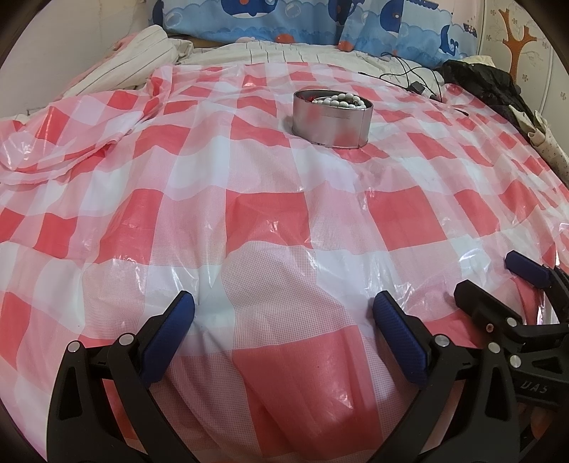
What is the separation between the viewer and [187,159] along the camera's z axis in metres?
0.161

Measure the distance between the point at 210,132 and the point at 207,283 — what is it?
0.464 feet

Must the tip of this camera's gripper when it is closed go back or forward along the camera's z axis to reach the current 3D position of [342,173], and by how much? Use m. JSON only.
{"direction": "forward", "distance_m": 0.043}

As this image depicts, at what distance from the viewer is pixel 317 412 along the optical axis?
6.6 cm

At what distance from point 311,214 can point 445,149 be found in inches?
9.10

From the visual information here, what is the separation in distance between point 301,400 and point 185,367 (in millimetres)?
53

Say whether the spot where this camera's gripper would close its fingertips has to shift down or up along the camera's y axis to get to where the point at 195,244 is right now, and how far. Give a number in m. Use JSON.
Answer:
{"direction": "up", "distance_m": 0.028}

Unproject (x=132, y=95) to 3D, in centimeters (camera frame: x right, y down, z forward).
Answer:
(-29.7, -26.9, 29.3)

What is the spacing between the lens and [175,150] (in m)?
0.169

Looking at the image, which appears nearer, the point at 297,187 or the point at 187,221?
the point at 187,221

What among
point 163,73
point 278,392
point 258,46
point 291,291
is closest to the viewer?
point 278,392

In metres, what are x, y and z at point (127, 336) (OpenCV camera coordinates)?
(-0.063, 0.042, 0.065)

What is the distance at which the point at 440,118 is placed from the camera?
286 millimetres

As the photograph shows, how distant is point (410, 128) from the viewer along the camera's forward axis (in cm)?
24.4

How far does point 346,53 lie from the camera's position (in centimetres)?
63.7

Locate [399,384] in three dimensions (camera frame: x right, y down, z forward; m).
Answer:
(0.054, 0.071, 0.073)

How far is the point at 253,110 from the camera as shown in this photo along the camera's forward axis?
0.238 m

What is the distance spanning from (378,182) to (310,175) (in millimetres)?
61

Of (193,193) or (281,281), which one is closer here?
(281,281)

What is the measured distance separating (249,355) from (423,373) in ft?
0.231

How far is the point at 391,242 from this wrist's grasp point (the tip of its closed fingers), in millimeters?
78

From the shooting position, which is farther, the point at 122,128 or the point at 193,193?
the point at 122,128

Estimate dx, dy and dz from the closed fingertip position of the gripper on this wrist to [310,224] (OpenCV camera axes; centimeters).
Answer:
(1.7, -3.9, 0.6)

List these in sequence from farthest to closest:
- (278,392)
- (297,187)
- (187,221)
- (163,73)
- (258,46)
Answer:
1. (258,46)
2. (163,73)
3. (297,187)
4. (187,221)
5. (278,392)

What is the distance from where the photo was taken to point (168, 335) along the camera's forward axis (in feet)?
0.249

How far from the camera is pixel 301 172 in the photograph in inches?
6.52

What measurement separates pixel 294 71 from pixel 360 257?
0.504m
